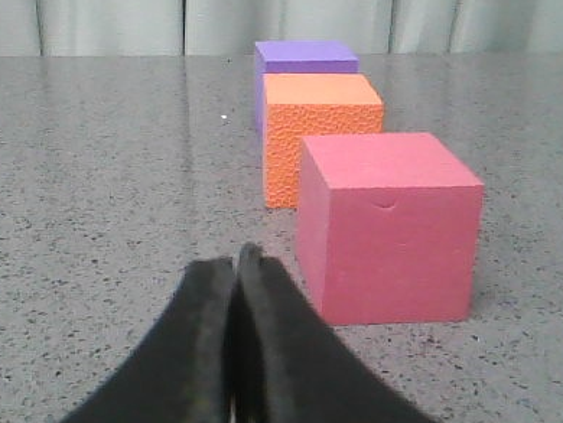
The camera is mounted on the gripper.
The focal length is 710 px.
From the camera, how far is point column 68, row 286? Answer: 31.0 centimetres
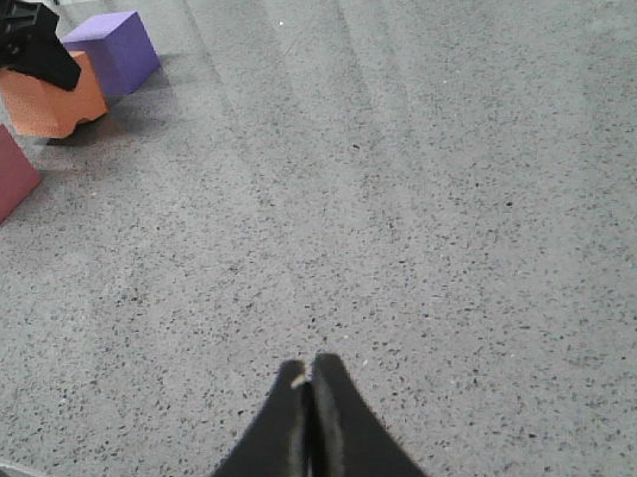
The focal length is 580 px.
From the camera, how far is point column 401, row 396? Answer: 27.0 centimetres
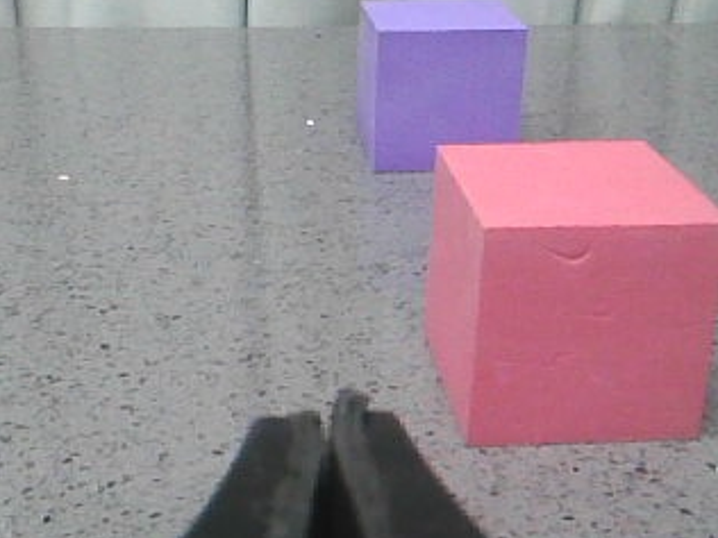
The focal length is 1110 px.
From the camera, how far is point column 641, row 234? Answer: 26.2 centimetres
